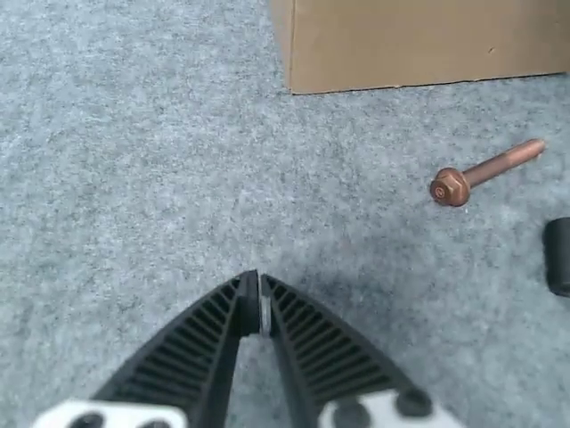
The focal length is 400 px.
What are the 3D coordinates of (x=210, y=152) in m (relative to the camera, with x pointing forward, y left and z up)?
(0.222, 0.040, 0.034)

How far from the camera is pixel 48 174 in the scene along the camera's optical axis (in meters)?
0.210

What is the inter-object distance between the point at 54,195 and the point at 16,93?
0.269ft

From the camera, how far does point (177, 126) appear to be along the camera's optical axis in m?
0.230

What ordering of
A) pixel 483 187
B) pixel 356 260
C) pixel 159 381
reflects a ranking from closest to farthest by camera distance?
pixel 159 381
pixel 356 260
pixel 483 187

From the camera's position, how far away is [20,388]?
0.528 ft

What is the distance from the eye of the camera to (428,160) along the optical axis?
225 millimetres

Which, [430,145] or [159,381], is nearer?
[159,381]

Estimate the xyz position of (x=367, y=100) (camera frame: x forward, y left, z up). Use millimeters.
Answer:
(246, -51, 70)

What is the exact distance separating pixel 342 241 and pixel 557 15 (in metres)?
0.173

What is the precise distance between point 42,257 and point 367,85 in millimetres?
199

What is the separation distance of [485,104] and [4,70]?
0.295 meters

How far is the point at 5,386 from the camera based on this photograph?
161mm

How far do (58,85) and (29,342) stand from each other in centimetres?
15.2

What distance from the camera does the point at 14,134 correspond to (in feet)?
0.728

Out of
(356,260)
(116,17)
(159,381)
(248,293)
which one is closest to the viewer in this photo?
(159,381)

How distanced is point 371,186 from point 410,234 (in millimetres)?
33

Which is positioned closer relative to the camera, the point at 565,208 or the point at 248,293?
the point at 248,293

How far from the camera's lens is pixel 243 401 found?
0.531 ft

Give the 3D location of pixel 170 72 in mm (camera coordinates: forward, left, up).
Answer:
(250, 70, 88)

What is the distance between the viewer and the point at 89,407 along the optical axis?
0.072 meters

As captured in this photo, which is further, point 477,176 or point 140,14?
point 140,14

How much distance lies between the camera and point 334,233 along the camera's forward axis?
7.87 inches
